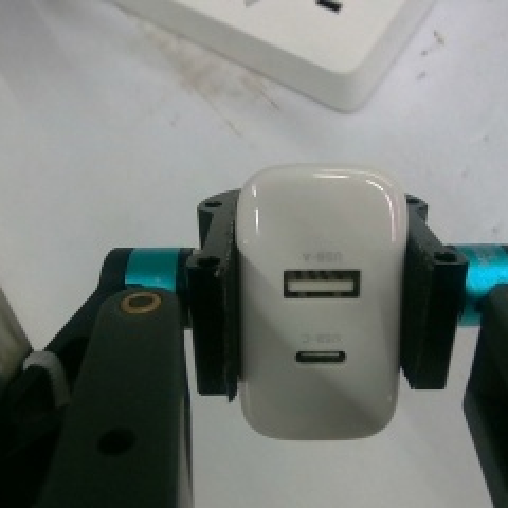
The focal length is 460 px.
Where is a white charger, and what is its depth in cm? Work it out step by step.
Position in the image: (322, 221)
Opposite edges: (320, 166), (320, 439)
Size in pixels = 439 - 166 = 273 px
Real size: about 5.9 cm
Depth = focal length * real size / size in pixels = 460 * 5.9 / 273 = 9.9 cm
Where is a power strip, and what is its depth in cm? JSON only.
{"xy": [322, 45], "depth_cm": 19.6}
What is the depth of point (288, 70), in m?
0.21
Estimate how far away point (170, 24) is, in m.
0.25
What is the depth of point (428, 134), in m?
0.21
